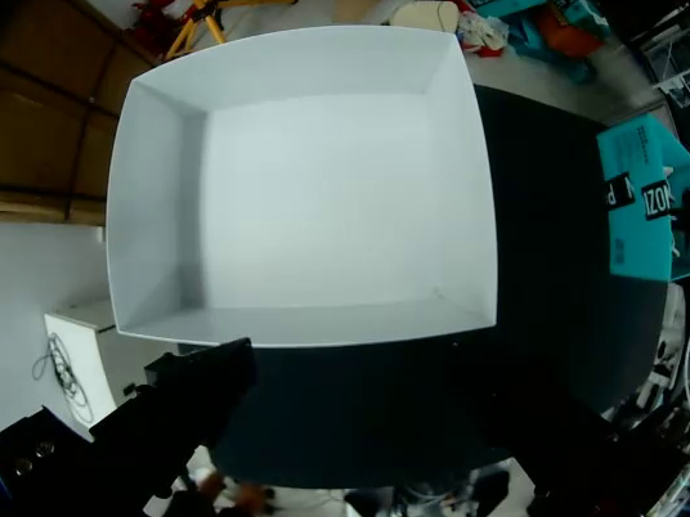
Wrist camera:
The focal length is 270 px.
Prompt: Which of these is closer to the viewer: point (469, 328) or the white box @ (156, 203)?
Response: point (469, 328)

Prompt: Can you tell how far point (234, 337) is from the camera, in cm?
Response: 23.8 centimeters

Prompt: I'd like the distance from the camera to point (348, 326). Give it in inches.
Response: 10.2 inches

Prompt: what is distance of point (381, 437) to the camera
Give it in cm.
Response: 35.6 centimeters

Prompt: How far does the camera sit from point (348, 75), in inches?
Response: 11.2 inches

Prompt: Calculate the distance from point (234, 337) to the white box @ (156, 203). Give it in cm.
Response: 21.6 centimeters

